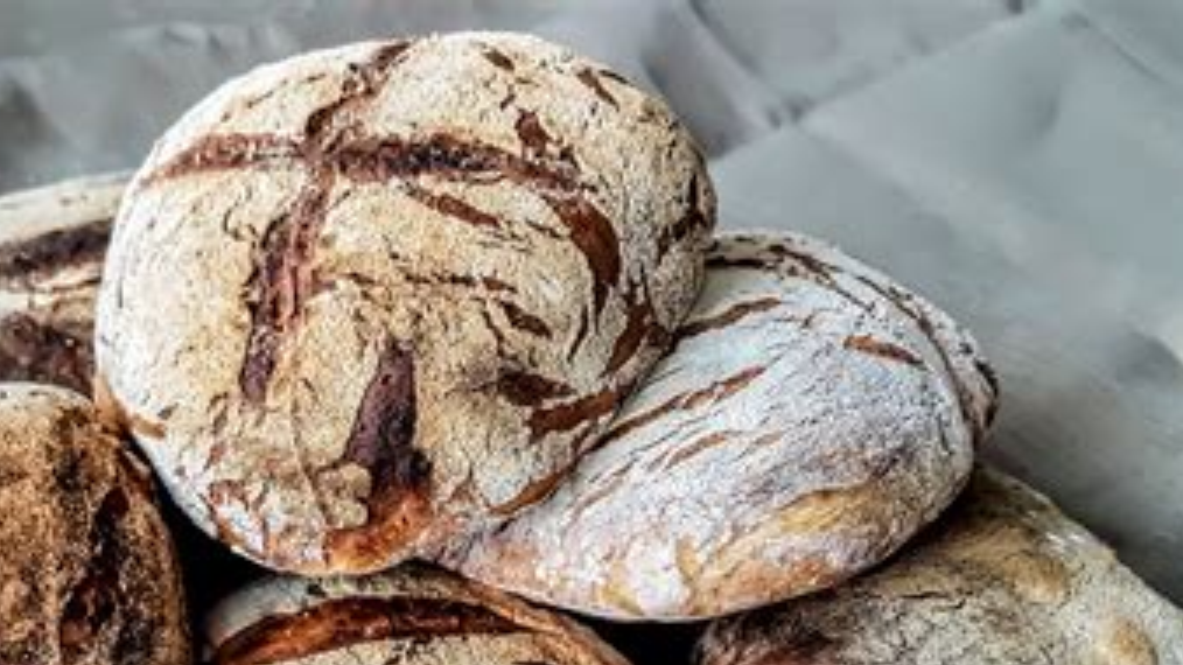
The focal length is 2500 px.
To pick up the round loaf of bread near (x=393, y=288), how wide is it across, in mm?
My estimate is 215 millimetres.
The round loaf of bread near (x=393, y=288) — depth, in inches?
Maybe 33.2 inches.
